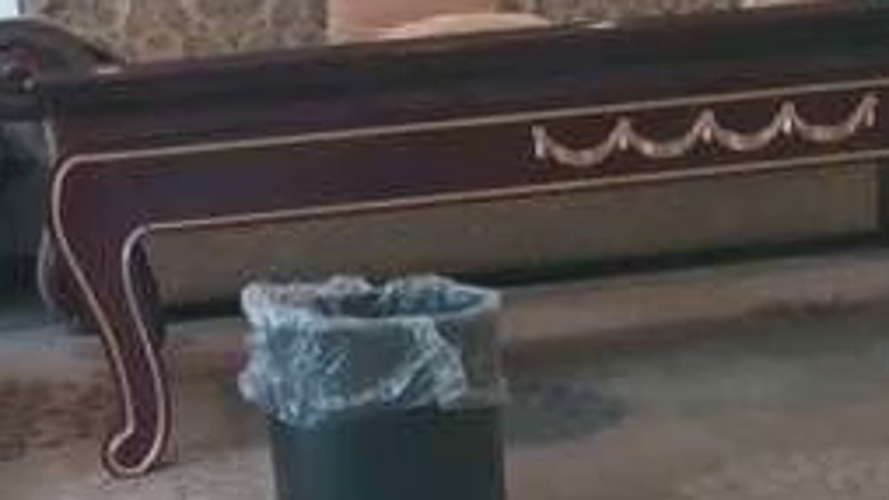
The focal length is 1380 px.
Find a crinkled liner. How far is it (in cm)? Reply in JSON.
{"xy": [341, 347], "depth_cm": 116.5}
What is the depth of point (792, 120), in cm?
177.5
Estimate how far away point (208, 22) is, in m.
3.432
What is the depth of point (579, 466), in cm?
161.7
